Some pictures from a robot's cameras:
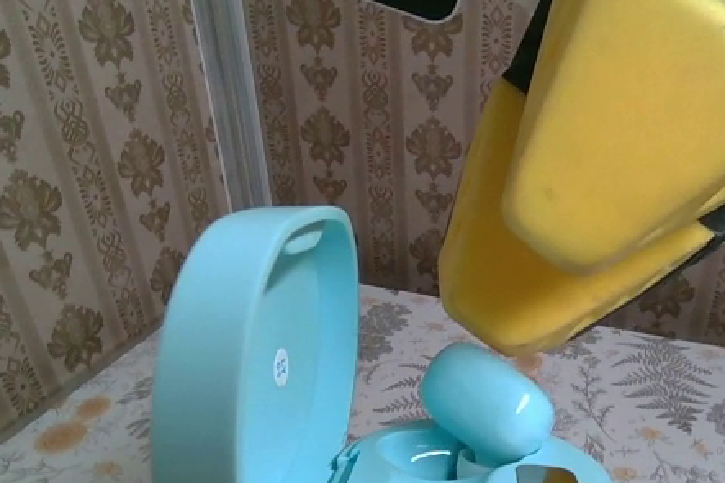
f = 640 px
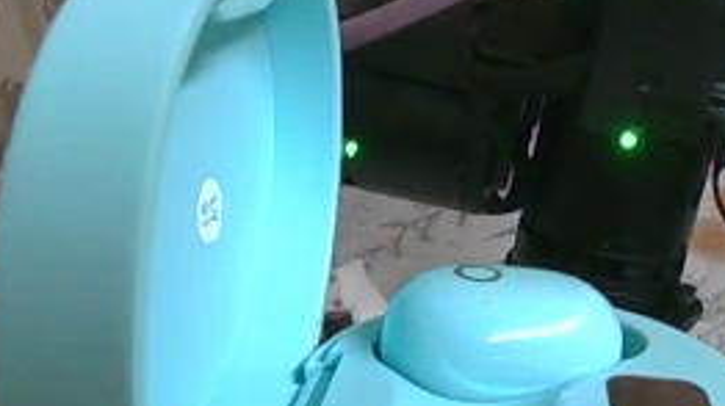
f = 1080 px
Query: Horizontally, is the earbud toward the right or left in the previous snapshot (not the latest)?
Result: right
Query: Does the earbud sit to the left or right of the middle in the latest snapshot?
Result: right
